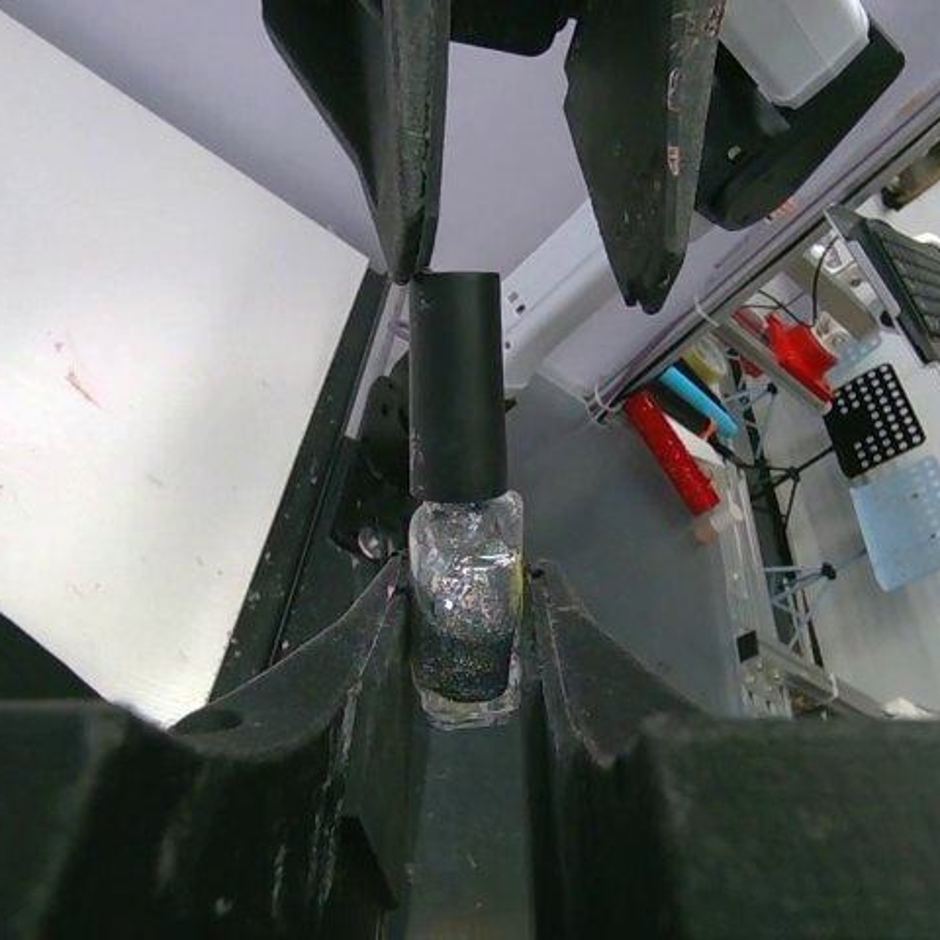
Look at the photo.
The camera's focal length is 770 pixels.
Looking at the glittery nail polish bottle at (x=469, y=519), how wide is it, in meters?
0.015 meters
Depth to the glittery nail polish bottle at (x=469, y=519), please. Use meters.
0.115 meters
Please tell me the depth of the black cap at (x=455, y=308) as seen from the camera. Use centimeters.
11.5 centimeters
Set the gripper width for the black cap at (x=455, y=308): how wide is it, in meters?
0.014 meters
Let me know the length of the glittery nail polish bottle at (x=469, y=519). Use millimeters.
64 millimeters
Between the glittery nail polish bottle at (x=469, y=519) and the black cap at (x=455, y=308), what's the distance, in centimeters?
3.2 centimeters
